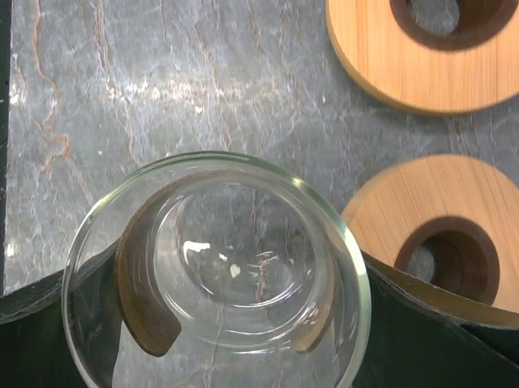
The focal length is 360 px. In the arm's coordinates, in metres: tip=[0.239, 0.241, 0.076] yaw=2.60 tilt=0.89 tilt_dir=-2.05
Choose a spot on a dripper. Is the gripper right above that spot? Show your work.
Dripper: pixel (218, 269)
Going straight down, the gripper lands at: (237, 232)
Error right in the image ≈ -0.012 m
Error up in the image ≈ -0.022 m
Image right, in the arm's axes = (cos(yaw), sin(yaw)) = (cos(2.60), sin(2.60)) = (-0.857, 0.516)
Image up, in the arm's axes = (-sin(yaw), cos(yaw)) = (-0.516, -0.857)
Move = error right · image right + error up · image up = -0.012 · (-0.857, 0.516) + (-0.022) · (-0.516, -0.857) = (0.022, 0.013) m
Goal = tip + move = (0.239, 0.241) + (0.022, 0.013) = (0.261, 0.254) m
Distance to move = √(0.022² + 0.013²) = 0.026 m
Lined up (within 0.02 m)? 0.026 ≥ 0.02, so no
